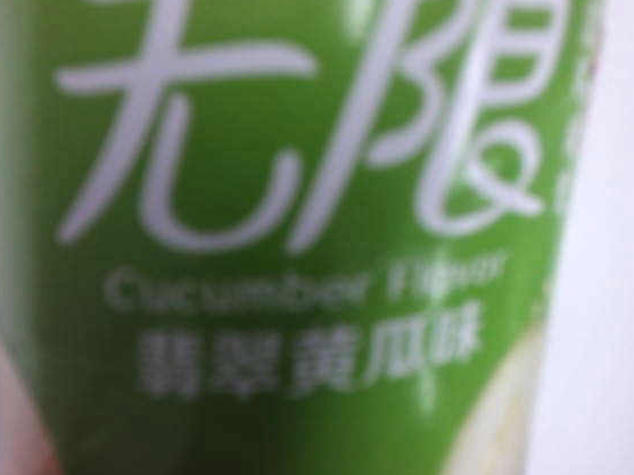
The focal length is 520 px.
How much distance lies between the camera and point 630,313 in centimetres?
14.1

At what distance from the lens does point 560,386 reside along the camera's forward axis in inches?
5.56

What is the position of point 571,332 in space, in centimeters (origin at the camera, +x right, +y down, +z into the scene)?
(6.9, 2.6, 13.8)

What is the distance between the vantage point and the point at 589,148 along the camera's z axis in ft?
0.412

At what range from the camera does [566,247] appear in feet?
0.430

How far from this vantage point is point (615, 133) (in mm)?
126

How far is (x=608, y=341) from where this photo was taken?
14.2 cm

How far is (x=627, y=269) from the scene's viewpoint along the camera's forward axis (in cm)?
13.7

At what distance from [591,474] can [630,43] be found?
0.122 meters

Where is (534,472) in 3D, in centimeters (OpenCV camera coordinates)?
(6.2, 6.7, 14.6)

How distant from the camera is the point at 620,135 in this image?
4.99 inches

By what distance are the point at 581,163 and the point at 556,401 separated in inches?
2.62

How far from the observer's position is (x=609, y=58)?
12.1cm

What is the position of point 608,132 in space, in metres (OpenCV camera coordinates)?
(0.073, -0.026, 0.126)
